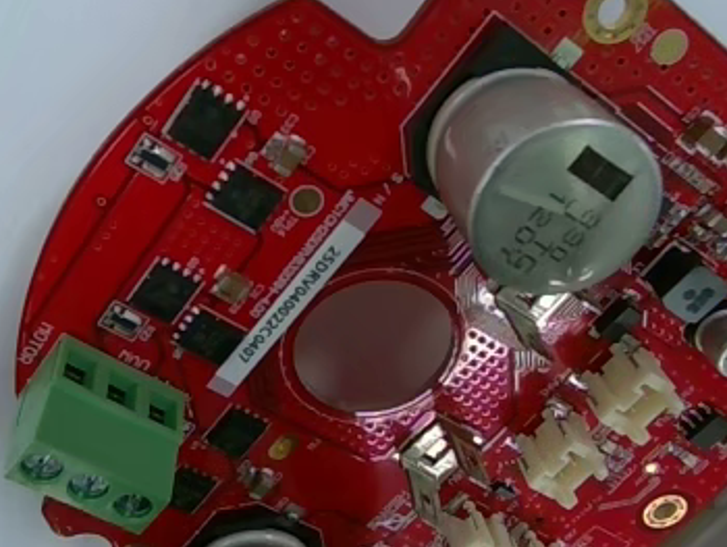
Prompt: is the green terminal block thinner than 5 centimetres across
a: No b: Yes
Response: b

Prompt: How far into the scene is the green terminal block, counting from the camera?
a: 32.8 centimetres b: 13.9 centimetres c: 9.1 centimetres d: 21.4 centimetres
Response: c

